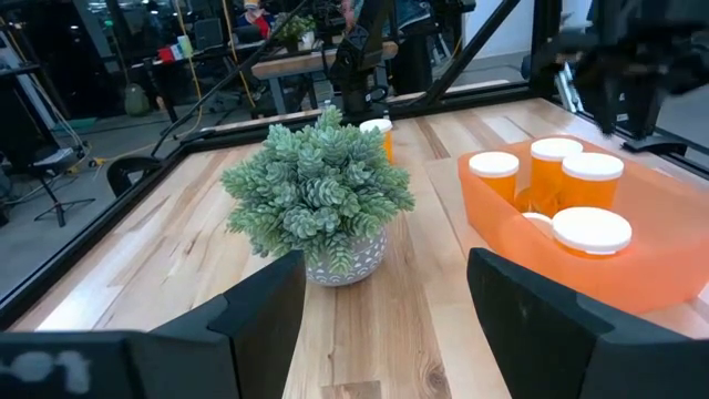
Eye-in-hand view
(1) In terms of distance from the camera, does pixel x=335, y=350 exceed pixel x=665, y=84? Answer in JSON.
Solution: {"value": false}
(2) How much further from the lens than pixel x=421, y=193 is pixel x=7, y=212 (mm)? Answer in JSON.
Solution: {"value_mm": 2514}
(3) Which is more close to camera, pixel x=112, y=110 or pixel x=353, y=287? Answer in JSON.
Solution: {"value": "pixel x=353, y=287"}
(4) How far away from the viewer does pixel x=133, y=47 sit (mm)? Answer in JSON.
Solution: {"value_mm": 3566}
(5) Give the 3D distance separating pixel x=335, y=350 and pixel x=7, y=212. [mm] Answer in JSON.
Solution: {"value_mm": 3965}
